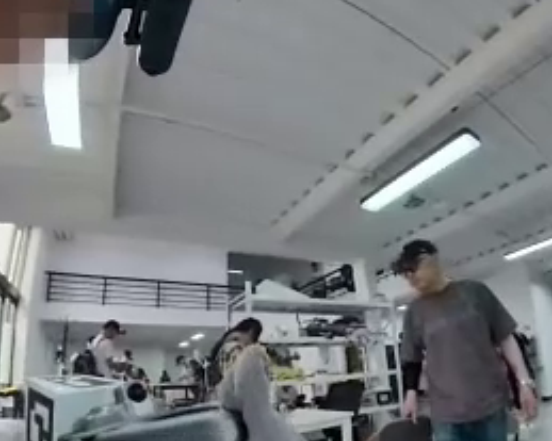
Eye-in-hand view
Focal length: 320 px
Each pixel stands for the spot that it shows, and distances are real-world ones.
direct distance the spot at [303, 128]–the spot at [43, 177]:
2.50 metres
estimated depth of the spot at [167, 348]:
5.87 metres
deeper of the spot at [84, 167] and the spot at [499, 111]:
the spot at [84, 167]
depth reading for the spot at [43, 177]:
2.83 metres
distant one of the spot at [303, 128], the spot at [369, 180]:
the spot at [369, 180]
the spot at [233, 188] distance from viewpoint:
3.38 metres
